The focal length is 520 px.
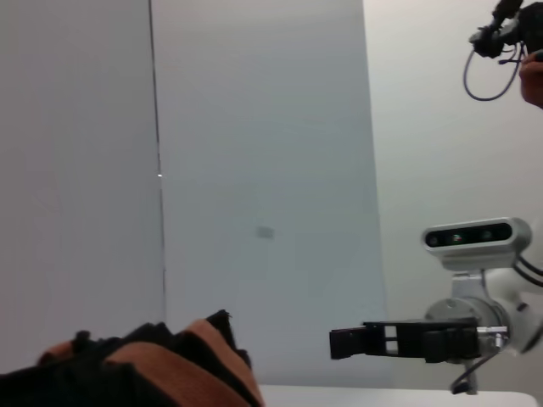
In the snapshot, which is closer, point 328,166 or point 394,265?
point 328,166

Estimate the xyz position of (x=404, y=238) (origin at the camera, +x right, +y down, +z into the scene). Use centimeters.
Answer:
(46.9, 11.1, 175.7)

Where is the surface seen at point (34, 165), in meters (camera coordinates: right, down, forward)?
(-0.302, -0.053, 0.681)

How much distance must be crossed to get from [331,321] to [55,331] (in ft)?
1.463

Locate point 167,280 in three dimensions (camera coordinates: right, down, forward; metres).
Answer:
(-0.183, 0.138, 0.964)

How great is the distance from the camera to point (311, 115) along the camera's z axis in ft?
3.046

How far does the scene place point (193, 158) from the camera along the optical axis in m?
0.967

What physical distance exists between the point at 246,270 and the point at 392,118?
1.041m

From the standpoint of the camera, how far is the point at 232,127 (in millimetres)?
956

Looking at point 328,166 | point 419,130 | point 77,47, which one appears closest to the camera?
point 77,47

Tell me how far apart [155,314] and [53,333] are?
10.02 inches

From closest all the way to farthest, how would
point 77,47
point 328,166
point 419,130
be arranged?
point 77,47
point 328,166
point 419,130

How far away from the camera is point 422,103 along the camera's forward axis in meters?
1.754

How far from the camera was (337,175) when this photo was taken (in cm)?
91.4

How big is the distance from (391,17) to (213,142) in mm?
1028

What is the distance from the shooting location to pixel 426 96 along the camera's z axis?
69.03 inches

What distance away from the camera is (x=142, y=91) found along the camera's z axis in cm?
95.1

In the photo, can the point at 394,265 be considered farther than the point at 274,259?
Yes

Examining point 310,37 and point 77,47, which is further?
point 310,37

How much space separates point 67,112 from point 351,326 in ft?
1.880

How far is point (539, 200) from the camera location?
1.652 meters

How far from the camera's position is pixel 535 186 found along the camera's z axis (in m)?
1.658

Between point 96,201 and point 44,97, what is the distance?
0.171 metres
